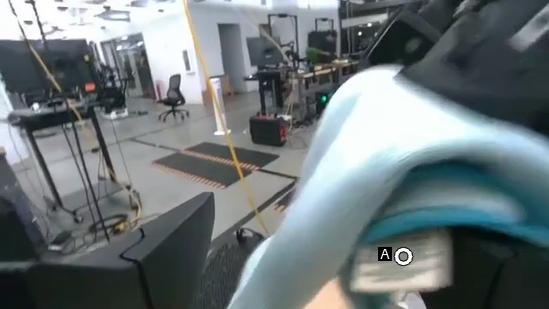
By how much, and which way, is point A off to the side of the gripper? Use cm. right 2.6
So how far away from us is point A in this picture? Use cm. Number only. 7.7
